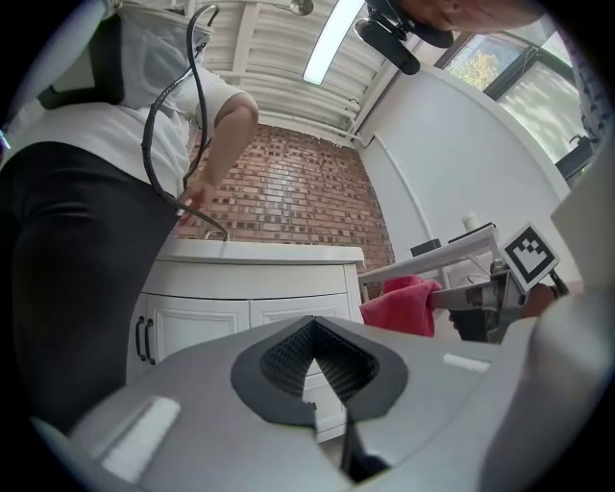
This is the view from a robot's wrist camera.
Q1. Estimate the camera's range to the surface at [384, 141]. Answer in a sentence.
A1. From the look of it, the surface at [384, 141] is 142.0 cm from the camera.

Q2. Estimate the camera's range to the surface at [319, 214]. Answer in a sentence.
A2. From the look of it, the surface at [319, 214] is 118.2 cm from the camera.

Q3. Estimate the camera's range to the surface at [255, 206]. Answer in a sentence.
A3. From the look of it, the surface at [255, 206] is 102.3 cm from the camera.

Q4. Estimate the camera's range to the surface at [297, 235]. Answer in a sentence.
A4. From the look of it, the surface at [297, 235] is 103.8 cm from the camera.

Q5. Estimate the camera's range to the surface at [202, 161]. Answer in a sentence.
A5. From the look of it, the surface at [202, 161] is 102.6 cm from the camera.

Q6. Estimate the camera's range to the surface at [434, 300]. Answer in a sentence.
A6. From the look of it, the surface at [434, 300] is 16.7 cm from the camera.

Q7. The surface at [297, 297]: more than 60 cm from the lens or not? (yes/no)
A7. No

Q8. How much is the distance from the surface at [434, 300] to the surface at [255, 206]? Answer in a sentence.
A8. The Euclidean distance from the surface at [434, 300] to the surface at [255, 206] measures 109.6 cm.

